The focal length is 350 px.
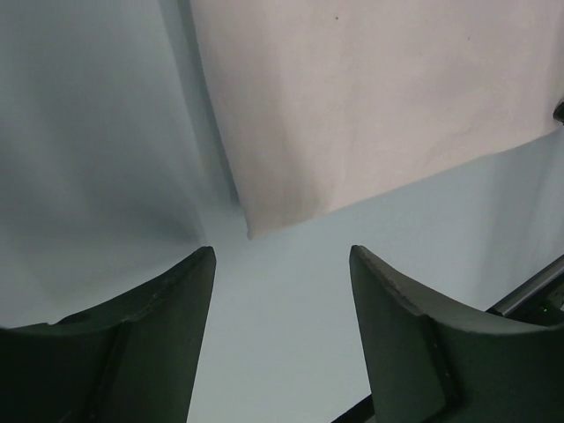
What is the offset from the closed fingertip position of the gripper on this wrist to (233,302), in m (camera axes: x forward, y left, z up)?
(0.025, 0.024, -0.027)

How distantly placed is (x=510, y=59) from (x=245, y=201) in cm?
17.9

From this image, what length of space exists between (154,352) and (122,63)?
0.290 feet

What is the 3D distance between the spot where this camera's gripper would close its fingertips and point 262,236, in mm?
19

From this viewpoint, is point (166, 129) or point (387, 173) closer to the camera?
point (166, 129)

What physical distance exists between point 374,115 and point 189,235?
10.1 cm

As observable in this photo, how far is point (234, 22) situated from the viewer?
4.53 inches

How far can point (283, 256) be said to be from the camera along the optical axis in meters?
0.180

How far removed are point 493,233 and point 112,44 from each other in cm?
32.4

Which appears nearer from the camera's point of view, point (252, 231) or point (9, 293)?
point (9, 293)

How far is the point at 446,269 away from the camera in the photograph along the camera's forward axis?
28.4 centimetres

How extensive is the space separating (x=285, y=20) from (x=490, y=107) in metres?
0.149

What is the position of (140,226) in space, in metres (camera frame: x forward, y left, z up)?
(0.133, 0.056, -0.005)

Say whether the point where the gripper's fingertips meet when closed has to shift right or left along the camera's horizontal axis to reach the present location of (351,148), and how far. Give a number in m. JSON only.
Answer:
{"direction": "right", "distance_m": 0.033}

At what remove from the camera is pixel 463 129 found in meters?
0.199

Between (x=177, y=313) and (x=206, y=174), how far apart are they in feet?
0.197

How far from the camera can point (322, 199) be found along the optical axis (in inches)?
6.71

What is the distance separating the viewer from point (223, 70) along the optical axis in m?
0.121

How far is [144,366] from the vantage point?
77 mm

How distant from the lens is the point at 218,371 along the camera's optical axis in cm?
18.8

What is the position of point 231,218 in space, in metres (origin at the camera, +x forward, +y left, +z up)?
(0.154, 0.024, -0.002)

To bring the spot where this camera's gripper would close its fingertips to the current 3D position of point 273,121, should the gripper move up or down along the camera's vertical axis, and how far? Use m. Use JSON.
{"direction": "up", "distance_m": 0.055}

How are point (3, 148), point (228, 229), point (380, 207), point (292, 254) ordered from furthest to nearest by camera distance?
point (380, 207) → point (292, 254) → point (228, 229) → point (3, 148)

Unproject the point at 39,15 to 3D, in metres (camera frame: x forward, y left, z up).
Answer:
(0.095, 0.068, 0.055)

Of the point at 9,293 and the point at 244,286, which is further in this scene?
the point at 244,286

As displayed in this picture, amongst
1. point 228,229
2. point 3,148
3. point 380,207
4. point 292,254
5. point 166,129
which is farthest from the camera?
point 380,207

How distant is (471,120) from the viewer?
20.0cm
